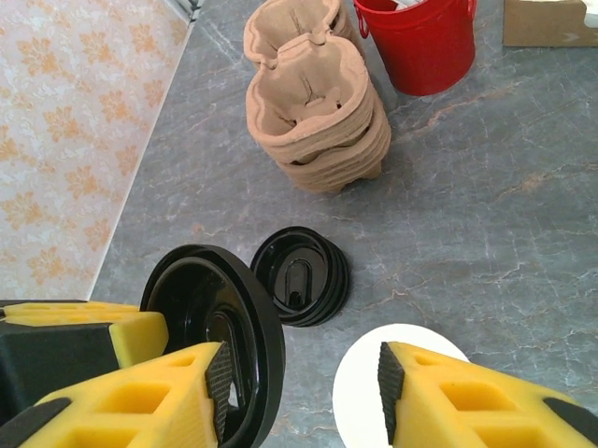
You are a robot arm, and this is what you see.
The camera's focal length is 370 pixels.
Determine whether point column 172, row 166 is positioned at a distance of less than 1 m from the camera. yes
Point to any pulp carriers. column 318, row 103
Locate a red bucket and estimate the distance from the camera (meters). column 425, row 42, 0.322 m
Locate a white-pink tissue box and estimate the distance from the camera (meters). I don't see the white-pink tissue box anywhere in the frame.
